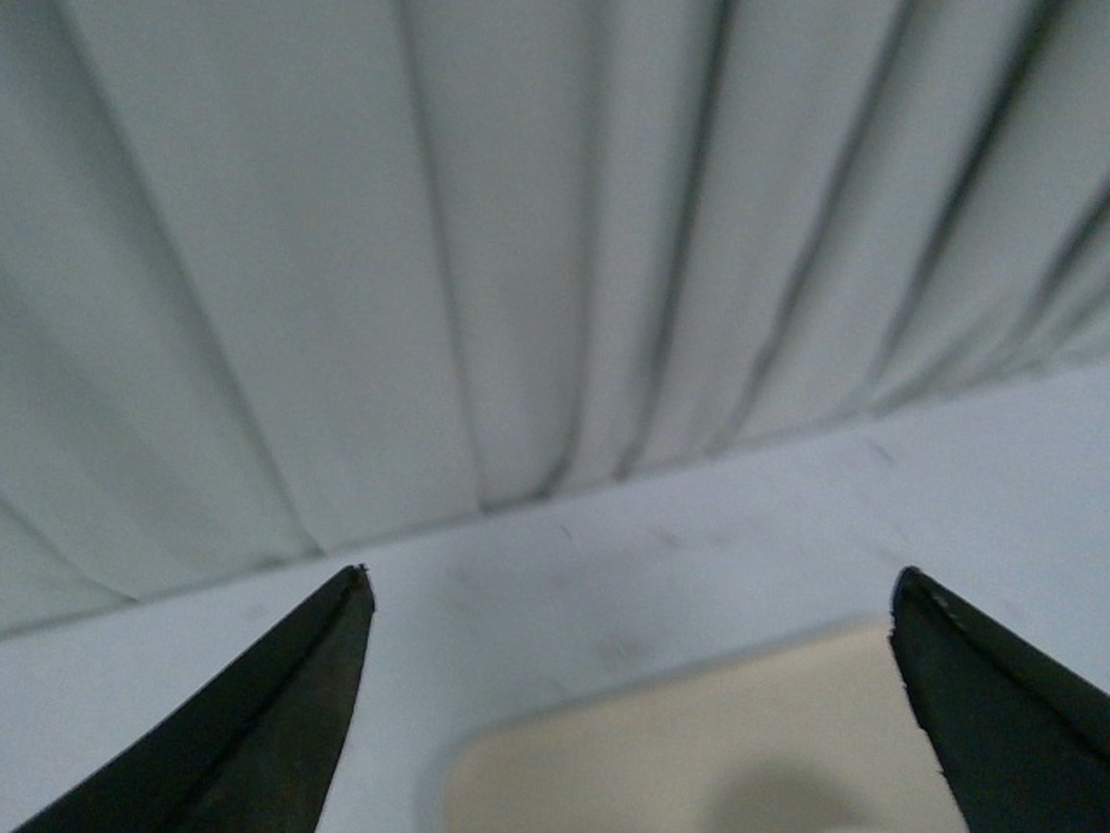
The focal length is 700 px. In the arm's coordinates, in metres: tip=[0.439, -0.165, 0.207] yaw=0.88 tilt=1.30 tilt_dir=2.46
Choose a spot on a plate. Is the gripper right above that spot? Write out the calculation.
Plate: pixel (607, 764)
Going straight down, the gripper lands: below the picture
Gap right in the picture ≈ 0.019 m
Gap up in the picture ≈ 0.062 m
Picture right, in the arm's axes = (cos(yaw), sin(yaw)) = (cos(0.88), sin(0.88)) = (0.637, 0.771)
Picture up, in the arm's axes = (-sin(yaw), cos(yaw)) = (-0.771, 0.637)
Move = gap right × picture right + gap up × picture up = 0.019 × (0.637, 0.771) + 0.062 × (-0.771, 0.637) = (-0.036, 0.054) m
Goal = tip + move = (0.439, -0.165) + (-0.036, 0.054) = (0.403, -0.111) m
Distance to move = √((-0.036)² + 0.054²) = 0.065 m
Lined up (within 0.02 m)? 0.065 ≥ 0.02, so no
